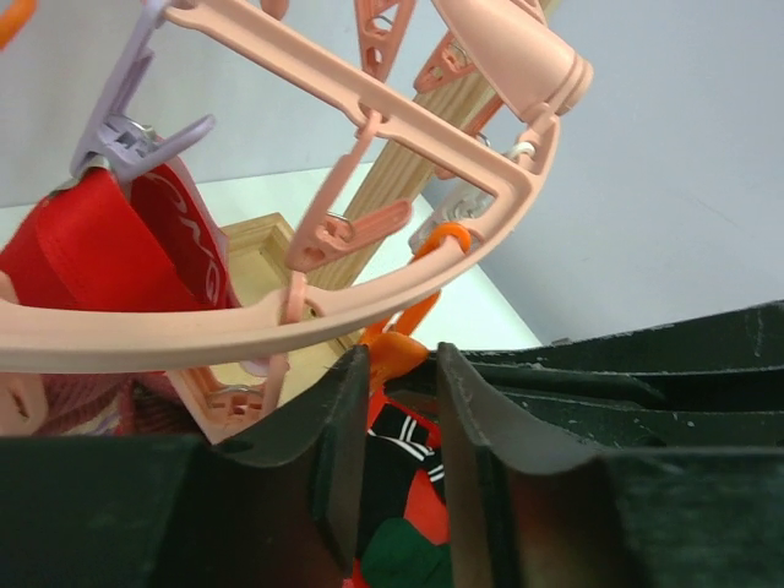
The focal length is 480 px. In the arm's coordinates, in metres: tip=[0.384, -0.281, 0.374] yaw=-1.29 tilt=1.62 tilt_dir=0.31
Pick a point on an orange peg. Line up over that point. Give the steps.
Orange peg: at (398, 349)
Spot straight below the gripper: (388, 370)
Offset right in the picture ≈ 0.000 m
Offset up in the picture ≈ 0.004 m
Picture right, in the arm's axes = (cos(yaw), sin(yaw)) = (cos(-1.29), sin(-1.29)) = (0.277, -0.961)
Picture up, in the arm's axes = (-sin(yaw), cos(yaw)) = (0.961, 0.277)
Move = offset right × picture right + offset up × picture up = 0.000 × (0.277, -0.961) + 0.004 × (0.961, 0.277) = (0.004, 0.001) m
Target = tip + move = (0.384, -0.281) + (0.004, 0.001) = (0.388, -0.280) m
Distance to move = √(0.004² + 0.001²) = 0.004 m
Lined up before moving (within 0.02 m)? 0.004 < 0.02, so yes
